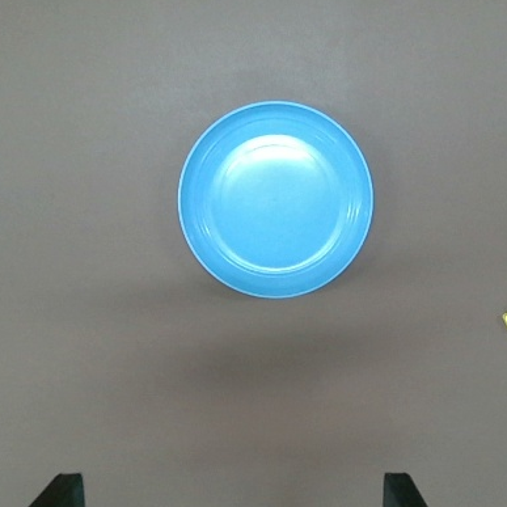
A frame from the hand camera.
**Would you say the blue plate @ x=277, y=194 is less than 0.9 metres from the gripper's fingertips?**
yes

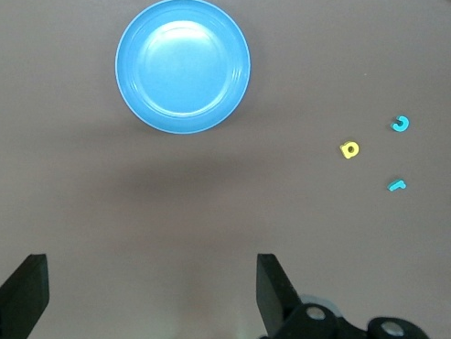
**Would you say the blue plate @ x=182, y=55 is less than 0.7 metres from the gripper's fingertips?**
yes

